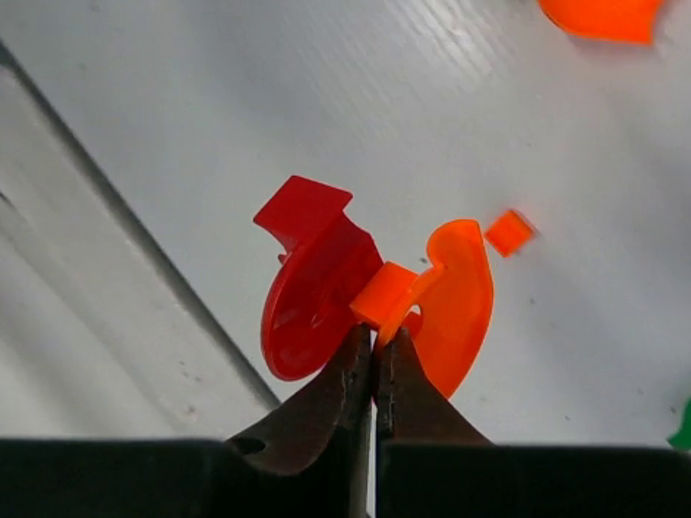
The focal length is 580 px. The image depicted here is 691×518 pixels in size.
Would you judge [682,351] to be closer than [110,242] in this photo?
Yes

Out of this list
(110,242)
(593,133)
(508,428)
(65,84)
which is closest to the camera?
(593,133)

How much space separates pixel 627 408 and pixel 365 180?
171 millimetres

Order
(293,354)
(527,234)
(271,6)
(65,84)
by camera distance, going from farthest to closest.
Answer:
(65,84)
(271,6)
(527,234)
(293,354)

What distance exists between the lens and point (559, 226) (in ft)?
0.818

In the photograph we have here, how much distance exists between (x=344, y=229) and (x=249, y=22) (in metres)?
0.199

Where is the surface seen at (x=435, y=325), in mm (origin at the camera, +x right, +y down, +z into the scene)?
(23, 17, 145)

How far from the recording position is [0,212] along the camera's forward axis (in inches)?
18.85

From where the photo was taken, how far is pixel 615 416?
27.0cm

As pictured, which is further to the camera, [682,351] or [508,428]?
[508,428]

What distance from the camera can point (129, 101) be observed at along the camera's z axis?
1.161 feet

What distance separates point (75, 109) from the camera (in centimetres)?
38.1

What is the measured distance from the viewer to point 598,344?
261mm

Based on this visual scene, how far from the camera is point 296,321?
134 millimetres

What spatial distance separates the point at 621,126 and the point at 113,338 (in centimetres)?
40.2

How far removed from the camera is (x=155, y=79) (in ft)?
1.104

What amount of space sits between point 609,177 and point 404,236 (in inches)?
4.06

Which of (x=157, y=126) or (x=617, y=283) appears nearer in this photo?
(x=617, y=283)

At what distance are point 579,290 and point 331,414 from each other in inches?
7.90

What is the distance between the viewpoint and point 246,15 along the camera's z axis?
0.290 m

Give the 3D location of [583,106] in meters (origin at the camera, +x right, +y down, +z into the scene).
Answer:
(0.097, -0.062, 0.226)

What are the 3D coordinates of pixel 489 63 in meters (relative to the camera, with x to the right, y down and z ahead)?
(0.061, -0.082, 0.238)

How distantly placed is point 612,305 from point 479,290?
0.439ft
